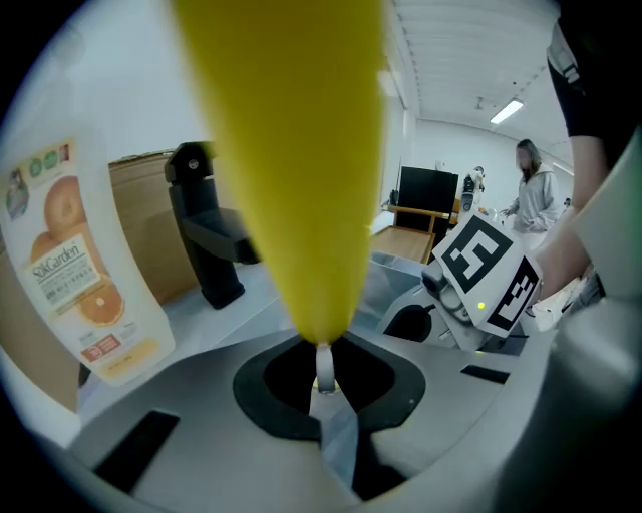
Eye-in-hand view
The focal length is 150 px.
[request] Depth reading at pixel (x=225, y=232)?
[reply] roughly 7.4 centimeters
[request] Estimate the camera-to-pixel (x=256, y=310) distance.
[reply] roughly 16.7 centimeters
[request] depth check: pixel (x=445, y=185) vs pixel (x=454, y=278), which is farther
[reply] pixel (x=445, y=185)
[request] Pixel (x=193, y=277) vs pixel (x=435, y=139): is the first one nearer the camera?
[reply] yes
